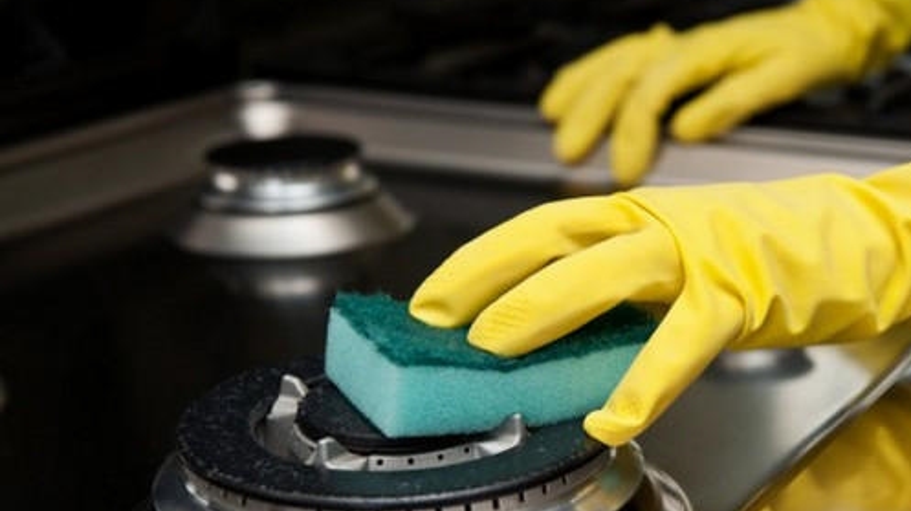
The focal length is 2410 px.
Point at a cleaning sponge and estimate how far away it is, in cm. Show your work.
Location: (468, 374)
Edges: (325, 367), (622, 374)
Size in the image = sqrt((622 - 325)**2 + (374 - 367)**2) = 297 px
Actual size ~ 9.2 cm
Depth = focal length * actual size / size in the image = 2410 * 9.2 / 297 = 74.7 cm
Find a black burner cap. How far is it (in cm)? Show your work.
Location: (301, 484)
Edges: (176, 436), (605, 451)
Size in the image = sqrt((605 - 176)**2 + (451 - 436)**2) = 429 px
Actual size ~ 12.8 cm
Depth = focal length * actual size / size in the image = 2410 * 12.8 / 429 = 71.9 cm
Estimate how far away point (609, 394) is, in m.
0.763
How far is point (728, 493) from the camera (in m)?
0.783
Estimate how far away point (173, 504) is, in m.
0.736
